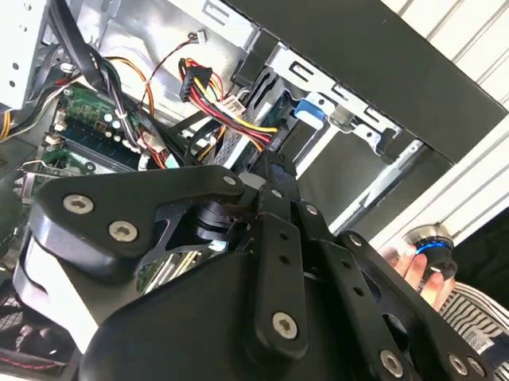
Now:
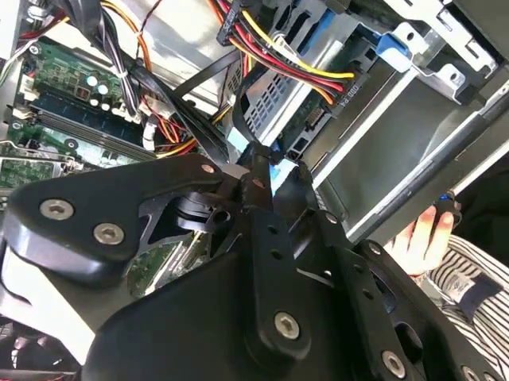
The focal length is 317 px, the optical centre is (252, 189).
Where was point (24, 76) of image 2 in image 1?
[58, 111]
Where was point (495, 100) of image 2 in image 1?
[408, 157]
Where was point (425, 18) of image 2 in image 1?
[321, 91]
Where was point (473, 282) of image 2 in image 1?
[492, 342]
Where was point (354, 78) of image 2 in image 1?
[276, 133]
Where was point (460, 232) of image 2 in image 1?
[482, 285]
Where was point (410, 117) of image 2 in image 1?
[361, 165]
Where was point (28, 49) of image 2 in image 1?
[62, 92]
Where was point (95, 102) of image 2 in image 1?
[109, 134]
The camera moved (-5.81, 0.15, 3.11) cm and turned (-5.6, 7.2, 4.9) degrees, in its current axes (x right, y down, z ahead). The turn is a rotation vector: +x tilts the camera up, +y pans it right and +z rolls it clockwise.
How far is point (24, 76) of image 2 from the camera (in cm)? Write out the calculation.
In image 1: (58, 111)
Lens distortion: small
Corrected for the turn = (58, 111) rotated by (5.6, -7.2, -4.9) degrees = (-17, 89)
Parallax in x = -17 - 24 = -41 px
Pixels from centre = -17 - 252 = -269 px
Depth = (focal length * move right - pixels from centre * move ahead) / parallax = (317 * (-5.81) - (-269) * 3.11) / (-41) = (-1841.77 - (-836.59)) / (-41) = -1005.18 / (-41) = 24.5 cm
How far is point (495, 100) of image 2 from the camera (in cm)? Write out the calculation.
In image 1: (408, 157)
Lens distortion: small
Corrected for the turn = (408, 157) rotated by (5.6, -7.2, -4.9) degrees = (359, 117)
Parallax in x = 359 - 495 = -136 px
Pixels from centre = 359 - 252 = 107 px
Depth = (focal length * move right - pixels from centre * move ahead) / parallax = (317 * (-5.81) - 107 * 3.11) / (-136) = (-1841.77 - 332.77) / (-136) = -2174.54 / (-136) = 16.0 cm
